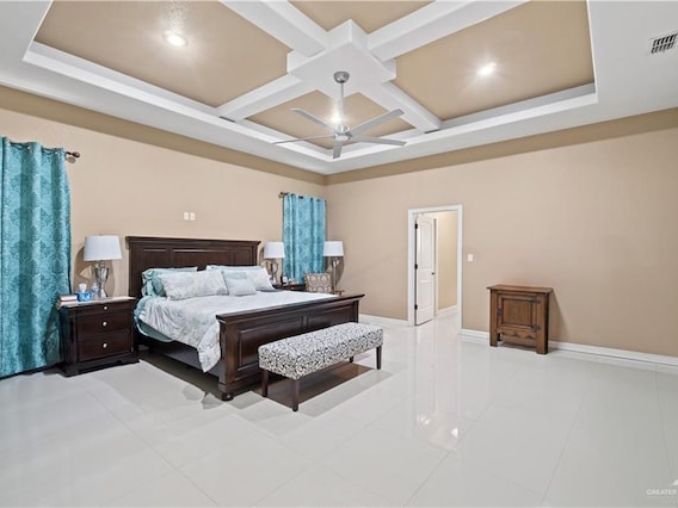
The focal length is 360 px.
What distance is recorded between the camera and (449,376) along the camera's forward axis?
3845mm

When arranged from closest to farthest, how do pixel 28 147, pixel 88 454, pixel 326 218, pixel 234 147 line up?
pixel 88 454 → pixel 28 147 → pixel 234 147 → pixel 326 218

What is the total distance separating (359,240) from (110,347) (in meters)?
4.48

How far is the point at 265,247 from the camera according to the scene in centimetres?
609

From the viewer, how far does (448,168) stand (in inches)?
231

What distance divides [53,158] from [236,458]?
3792 millimetres

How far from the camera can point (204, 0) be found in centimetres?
268

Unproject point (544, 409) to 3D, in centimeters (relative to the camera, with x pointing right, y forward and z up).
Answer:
(173, 302, -131)

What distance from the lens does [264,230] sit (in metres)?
6.28

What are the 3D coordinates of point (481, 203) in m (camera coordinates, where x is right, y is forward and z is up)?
(2.20, 5.52, 0.78)

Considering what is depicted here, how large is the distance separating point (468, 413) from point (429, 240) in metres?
4.22

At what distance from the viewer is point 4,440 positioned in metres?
2.40

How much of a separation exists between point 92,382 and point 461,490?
137 inches

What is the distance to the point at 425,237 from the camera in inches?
262

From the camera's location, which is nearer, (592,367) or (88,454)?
(88,454)

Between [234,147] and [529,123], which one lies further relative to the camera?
[234,147]

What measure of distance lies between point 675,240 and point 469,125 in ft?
8.92

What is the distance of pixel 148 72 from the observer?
12.3ft

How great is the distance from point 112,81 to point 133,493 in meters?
3.86

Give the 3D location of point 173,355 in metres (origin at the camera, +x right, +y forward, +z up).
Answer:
(-1.84, 3.92, -1.14)

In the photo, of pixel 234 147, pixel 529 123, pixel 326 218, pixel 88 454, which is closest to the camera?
pixel 88 454

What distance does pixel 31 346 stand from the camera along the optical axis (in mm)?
3651

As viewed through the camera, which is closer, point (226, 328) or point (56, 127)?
point (226, 328)
